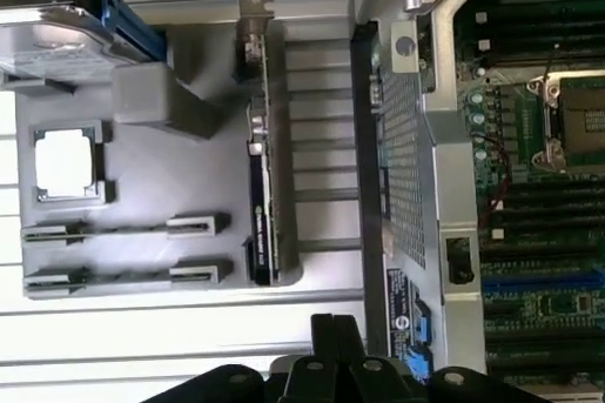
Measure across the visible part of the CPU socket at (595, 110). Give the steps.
Real size ~ 7.6 cm
Edge pixels: (593, 71), (599, 171)
Size in pixels = sqrt((599 - 593)**2 + (171 - 71)**2) = 100 px
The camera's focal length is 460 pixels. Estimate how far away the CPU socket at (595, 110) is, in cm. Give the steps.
Distance = focal length * real size / size in pixels = 460 * 7.6 / 100 = 35.0 cm
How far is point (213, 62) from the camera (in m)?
0.367
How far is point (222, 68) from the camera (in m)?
0.366
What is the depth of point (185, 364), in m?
0.364
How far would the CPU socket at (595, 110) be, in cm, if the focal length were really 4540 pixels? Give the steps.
Distance = focal length * real size / size in pixels = 4540 * 7.6 / 100 = 345.0 cm
